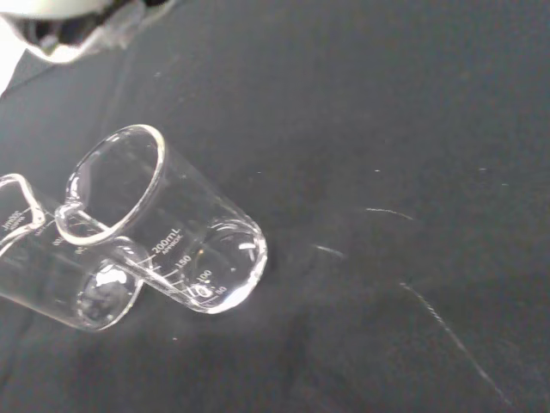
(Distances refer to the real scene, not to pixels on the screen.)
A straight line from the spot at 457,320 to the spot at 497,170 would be 7.9 centimetres long.
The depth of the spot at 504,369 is 21.3 centimetres.
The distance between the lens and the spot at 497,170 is 26.1 centimetres.
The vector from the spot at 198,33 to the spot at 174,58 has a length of 3.2 centimetres.
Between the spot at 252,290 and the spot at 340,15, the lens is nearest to the spot at 252,290.
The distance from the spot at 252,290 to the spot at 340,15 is 22.0 centimetres.
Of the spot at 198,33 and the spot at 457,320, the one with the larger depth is the spot at 198,33.
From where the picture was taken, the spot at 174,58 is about 48.9 centimetres away.
